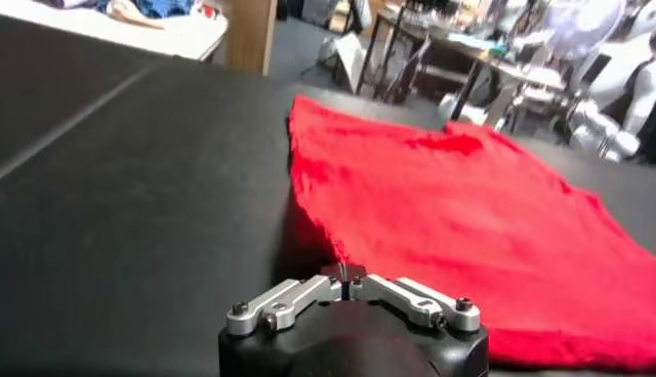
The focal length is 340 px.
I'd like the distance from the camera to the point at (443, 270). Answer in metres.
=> Around 0.315 metres.
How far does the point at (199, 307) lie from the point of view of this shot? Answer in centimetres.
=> 23.6 centimetres from the camera.
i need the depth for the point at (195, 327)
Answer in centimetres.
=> I'd estimate 22.4 centimetres.
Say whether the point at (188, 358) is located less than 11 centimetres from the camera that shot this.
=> No.
